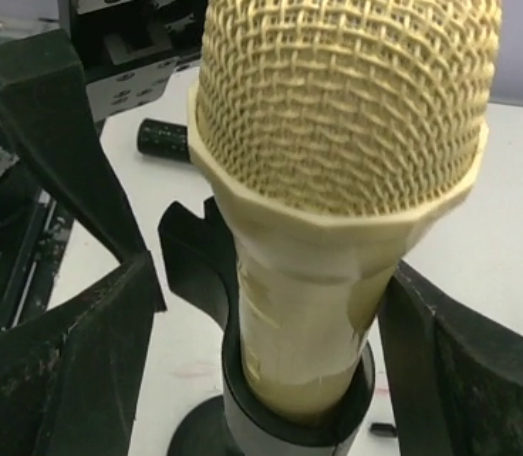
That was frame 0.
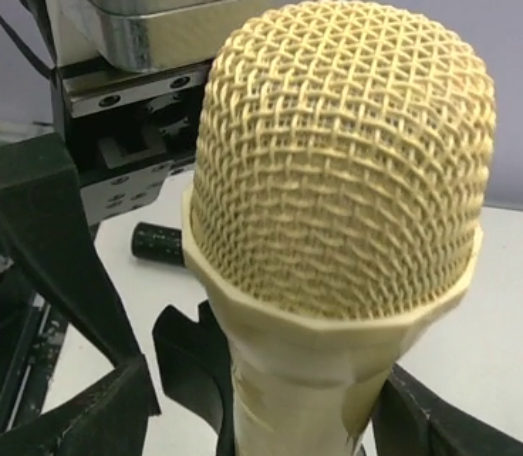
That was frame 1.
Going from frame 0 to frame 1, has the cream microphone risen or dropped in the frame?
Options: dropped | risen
dropped
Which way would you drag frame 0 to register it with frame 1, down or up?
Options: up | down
down
